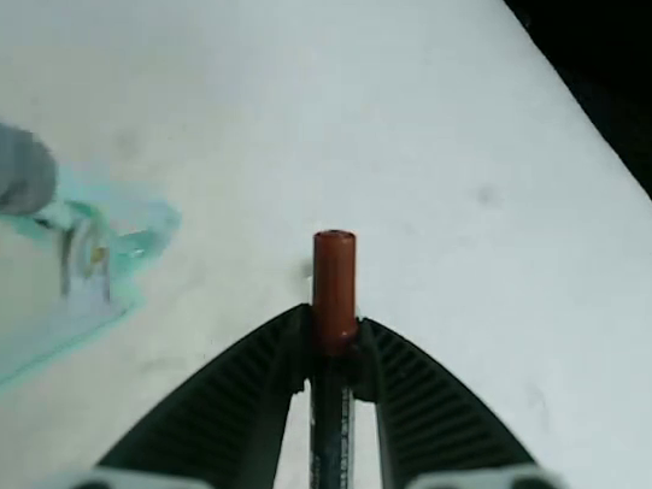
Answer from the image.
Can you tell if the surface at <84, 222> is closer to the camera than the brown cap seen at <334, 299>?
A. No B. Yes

A

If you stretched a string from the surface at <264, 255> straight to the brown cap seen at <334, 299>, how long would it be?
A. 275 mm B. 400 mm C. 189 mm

C

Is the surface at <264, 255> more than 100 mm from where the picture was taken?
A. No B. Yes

B

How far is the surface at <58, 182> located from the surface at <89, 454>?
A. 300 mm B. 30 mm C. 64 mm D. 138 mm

D

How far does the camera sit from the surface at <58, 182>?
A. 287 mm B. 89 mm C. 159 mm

A

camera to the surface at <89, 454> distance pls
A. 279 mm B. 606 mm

A

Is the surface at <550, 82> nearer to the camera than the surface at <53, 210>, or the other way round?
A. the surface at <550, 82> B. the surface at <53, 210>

B

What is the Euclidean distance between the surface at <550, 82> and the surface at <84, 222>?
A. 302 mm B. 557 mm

A

